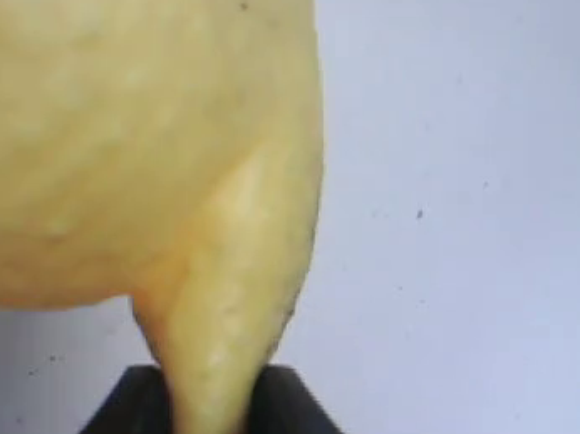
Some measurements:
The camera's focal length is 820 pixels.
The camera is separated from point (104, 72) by 0.08 m.
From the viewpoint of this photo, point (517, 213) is 0.24 m away.
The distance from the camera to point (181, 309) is 0.11 m.
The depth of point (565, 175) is 0.24 m.
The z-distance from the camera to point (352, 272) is 0.23 m.
